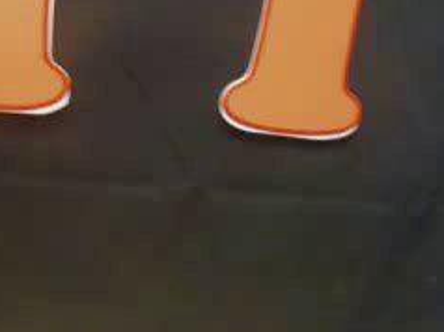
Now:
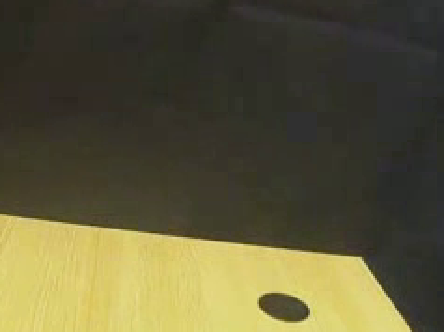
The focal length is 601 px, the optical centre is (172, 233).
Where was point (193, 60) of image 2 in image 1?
[176, 238]
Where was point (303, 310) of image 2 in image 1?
out of view
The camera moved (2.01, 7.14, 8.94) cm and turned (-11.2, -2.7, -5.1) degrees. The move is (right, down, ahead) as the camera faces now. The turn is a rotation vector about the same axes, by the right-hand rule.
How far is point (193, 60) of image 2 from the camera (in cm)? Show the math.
Same point in image 1: (176, 238)
Lens distortion: too large to triangulate
Estimated depth ≈ 57.4 cm
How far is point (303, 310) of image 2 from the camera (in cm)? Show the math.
Same point in image 1: out of view, so can't triangulate
Estimated depth ≈ 59.6 cm
